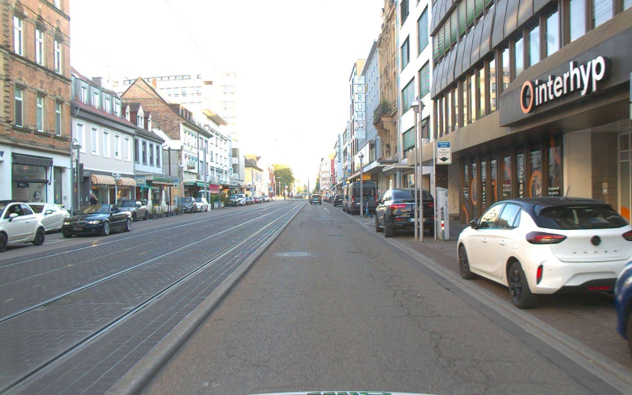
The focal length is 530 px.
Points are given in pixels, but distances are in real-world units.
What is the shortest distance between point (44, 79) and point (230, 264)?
88.0ft

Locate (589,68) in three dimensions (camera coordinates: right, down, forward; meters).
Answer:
(4.83, -2.15, 9.56)

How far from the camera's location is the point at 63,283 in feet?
29.9

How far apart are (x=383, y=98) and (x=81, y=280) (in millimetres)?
43322

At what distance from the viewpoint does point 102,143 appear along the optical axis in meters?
41.1

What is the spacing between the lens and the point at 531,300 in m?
7.04

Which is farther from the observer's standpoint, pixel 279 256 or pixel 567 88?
pixel 279 256

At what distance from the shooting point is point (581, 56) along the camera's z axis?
10194 mm

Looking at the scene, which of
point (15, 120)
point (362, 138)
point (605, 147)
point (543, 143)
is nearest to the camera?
point (605, 147)

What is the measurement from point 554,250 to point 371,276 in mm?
3997

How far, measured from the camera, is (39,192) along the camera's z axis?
106 ft

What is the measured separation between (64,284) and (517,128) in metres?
11.3

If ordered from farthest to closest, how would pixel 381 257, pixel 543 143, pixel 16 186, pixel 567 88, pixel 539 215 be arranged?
pixel 16 186 → pixel 543 143 → pixel 381 257 → pixel 567 88 → pixel 539 215

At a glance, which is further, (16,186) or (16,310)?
(16,186)

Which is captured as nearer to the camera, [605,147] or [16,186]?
[605,147]

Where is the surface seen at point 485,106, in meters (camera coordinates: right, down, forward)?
(6.59, -3.38, 21.35)

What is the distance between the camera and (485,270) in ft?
29.0

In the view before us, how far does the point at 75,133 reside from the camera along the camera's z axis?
36.5 metres

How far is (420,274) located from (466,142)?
31.1 ft

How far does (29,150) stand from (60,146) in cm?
400

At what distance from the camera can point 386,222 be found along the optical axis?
19113 mm

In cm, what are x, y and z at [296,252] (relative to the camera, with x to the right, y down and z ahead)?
(-66, 151, 1445)

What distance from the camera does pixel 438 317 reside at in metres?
6.83
